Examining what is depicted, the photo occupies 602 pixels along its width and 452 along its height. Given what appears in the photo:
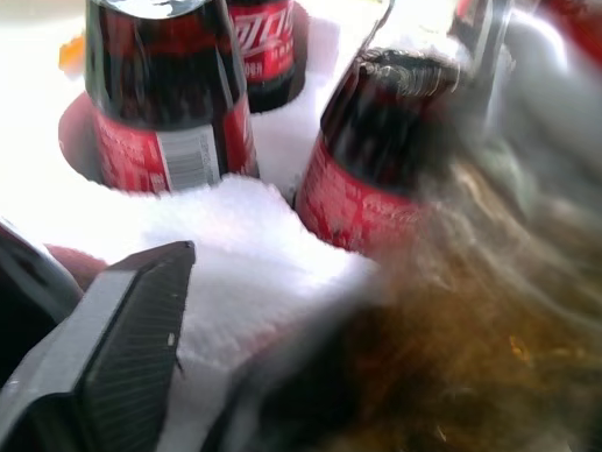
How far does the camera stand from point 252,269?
0.134m

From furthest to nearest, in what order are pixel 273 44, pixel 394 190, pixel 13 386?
pixel 273 44 > pixel 394 190 > pixel 13 386

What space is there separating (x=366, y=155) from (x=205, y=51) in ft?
0.191

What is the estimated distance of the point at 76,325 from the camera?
2.65 inches

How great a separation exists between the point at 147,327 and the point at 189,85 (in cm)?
8.6

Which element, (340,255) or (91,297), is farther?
(340,255)

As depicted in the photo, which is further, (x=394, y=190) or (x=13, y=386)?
(x=394, y=190)

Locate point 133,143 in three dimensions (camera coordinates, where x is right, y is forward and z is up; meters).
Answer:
(-0.052, 0.143, 0.026)

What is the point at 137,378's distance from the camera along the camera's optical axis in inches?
2.90

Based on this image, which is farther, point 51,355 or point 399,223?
point 399,223

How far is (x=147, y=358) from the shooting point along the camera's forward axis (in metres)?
0.077

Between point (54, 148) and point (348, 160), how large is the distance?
3.90 inches

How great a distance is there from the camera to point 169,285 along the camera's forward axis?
88mm

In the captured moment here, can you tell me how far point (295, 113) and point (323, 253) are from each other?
9.6cm

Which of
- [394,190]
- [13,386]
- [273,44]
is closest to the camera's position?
[13,386]

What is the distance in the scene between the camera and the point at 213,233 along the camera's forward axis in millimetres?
138

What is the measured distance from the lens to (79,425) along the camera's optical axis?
6.1cm

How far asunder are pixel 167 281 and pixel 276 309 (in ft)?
0.154

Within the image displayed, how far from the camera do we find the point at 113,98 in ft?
0.451

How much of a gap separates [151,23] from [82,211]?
0.198 feet

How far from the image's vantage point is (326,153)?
14.0cm

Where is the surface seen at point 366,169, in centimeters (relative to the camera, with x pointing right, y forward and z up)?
(1.9, 13.1, 1.6)

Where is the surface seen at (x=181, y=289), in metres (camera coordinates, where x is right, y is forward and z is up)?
(-0.025, 0.097, -0.013)
